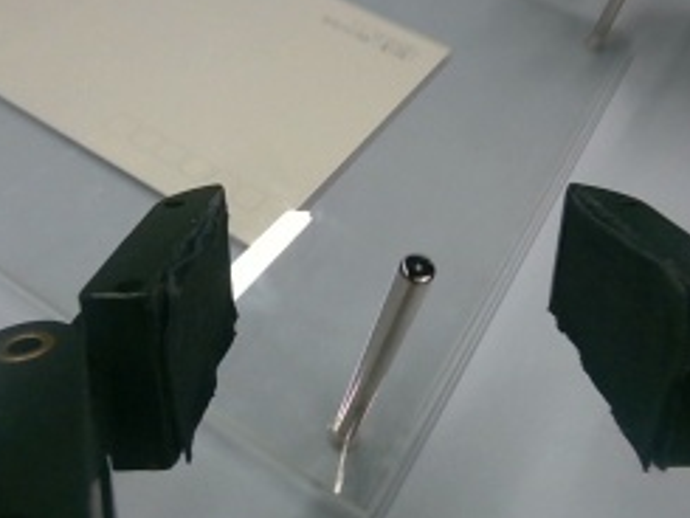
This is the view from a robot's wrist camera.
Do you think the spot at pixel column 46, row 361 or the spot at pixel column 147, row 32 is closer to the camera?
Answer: the spot at pixel column 46, row 361
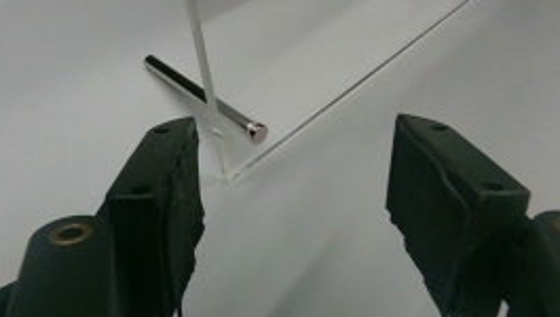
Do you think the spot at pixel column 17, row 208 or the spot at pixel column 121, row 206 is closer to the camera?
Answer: the spot at pixel column 121, row 206
